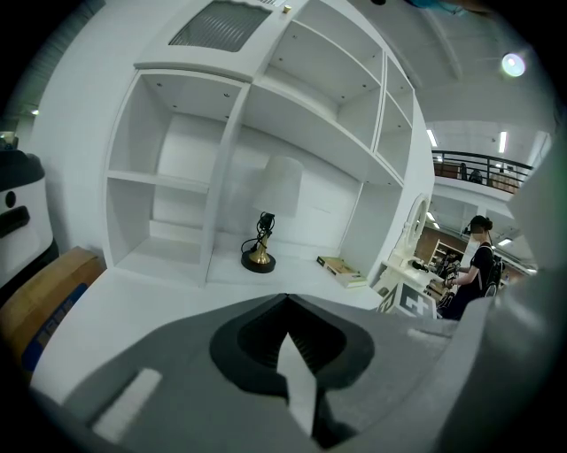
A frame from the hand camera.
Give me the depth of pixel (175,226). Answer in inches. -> approximately 16.5 inches
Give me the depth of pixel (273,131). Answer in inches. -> approximately 16.4 inches
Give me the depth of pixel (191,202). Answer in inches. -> approximately 17.1 inches
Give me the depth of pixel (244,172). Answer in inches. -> approximately 18.4 inches
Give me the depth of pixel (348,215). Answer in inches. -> approximately 28.7 inches
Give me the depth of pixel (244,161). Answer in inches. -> approximately 17.9 inches
